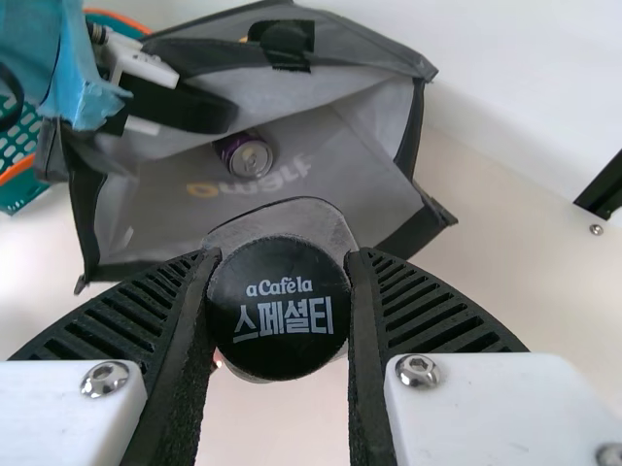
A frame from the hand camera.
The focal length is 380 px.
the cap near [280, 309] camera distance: 96 mm
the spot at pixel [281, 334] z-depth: 96 mm
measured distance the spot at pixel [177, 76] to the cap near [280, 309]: 177 mm
